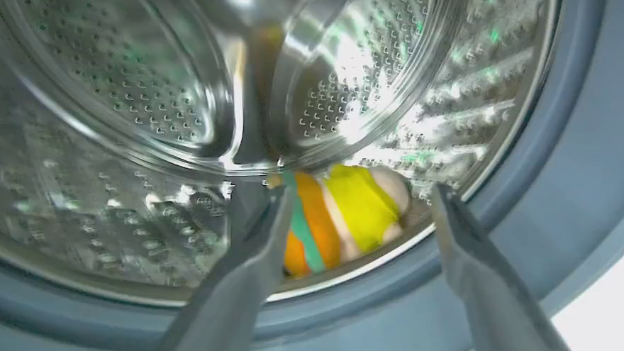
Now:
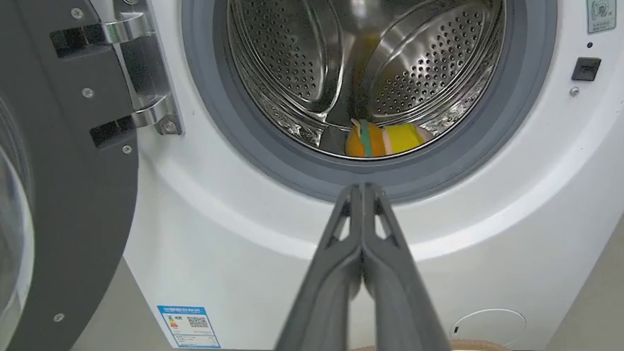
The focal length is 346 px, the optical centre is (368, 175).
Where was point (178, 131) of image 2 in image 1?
out of view
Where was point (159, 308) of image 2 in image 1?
out of view
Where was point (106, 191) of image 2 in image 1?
out of view
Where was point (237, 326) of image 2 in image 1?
out of view
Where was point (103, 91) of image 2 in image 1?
out of view
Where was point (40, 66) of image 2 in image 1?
out of view
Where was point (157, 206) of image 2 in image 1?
out of view
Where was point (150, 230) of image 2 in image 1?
out of view
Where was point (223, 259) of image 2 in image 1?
out of view
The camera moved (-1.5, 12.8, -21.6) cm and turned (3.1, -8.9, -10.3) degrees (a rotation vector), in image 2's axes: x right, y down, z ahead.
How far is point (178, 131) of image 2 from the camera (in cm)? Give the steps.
Match in image 1: out of view, so can't triangulate
Depth by eye ≈ 35.7 cm
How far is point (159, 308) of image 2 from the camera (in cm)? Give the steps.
Match in image 1: out of view, so can't triangulate
Depth by eye ≈ 49.2 cm
